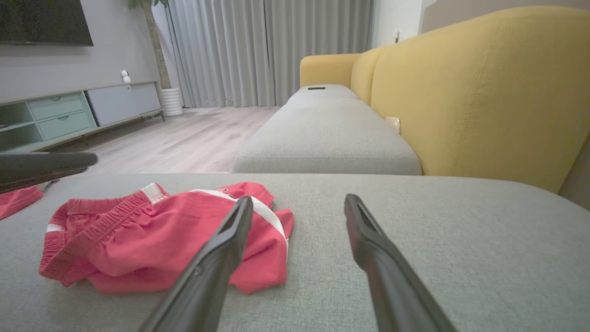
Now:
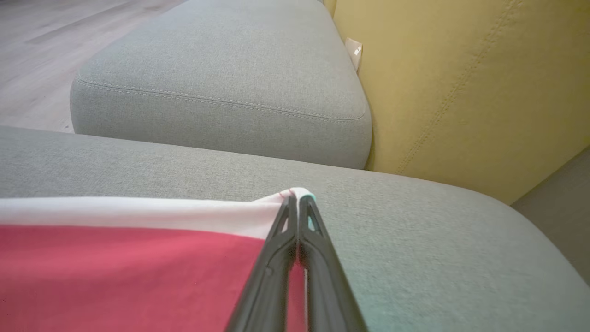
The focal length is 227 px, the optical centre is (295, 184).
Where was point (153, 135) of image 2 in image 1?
hidden
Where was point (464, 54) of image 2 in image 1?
[463, 106]
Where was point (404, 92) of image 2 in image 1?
[436, 136]
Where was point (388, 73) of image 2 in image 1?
[423, 129]
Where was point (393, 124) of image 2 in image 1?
[434, 157]
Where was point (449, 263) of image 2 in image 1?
[474, 192]
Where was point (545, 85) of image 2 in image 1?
[519, 110]
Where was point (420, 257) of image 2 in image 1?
[456, 190]
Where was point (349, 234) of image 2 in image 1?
[417, 185]
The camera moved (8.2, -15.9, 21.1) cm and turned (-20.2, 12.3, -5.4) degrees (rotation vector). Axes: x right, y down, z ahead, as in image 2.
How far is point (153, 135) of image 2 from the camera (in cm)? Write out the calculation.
Same point in image 1: hidden, so can't triangulate
Estimated depth ≈ 38.0 cm
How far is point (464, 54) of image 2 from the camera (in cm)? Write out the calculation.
Same point in image 1: (463, 106)
Lens distortion: small
With the camera's turn undone = (463, 106) rotated by (20.2, -12.3, 5.4) degrees = (429, 36)
Disparity in x = 429 - 464 = -35 px
Pixels from centre = 429 - 295 = 134 px
Depth = (focal length × move right - pixels from centre × move ahead) / disparity = (227 × 8.2 - 134 × 21.1) / (-35) = (1861.4 - 2827.4) / (-35) = -966 / (-35) = 27.6 cm
